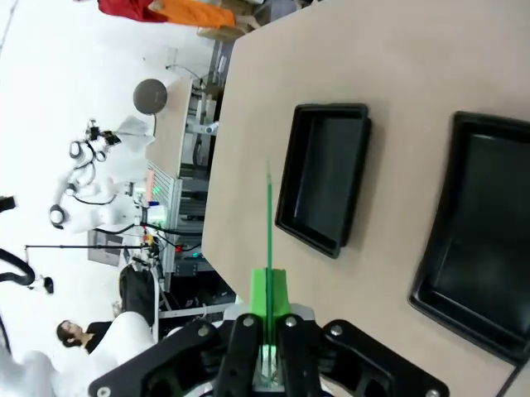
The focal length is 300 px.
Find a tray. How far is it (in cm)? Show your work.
Pixel: (330, 134)
Opposite edges: (308, 245), (335, 104)
Span in pixels = √((335 - 308)² + (245 - 104)²) = 144 px
Physical span ≈ 19.0 cm
Distance = focal length × physical span / span in pixels = 300 × 19.0 / 144 = 39.6 cm
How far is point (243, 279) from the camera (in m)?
0.601
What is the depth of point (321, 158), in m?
0.416
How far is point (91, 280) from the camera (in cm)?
263.9
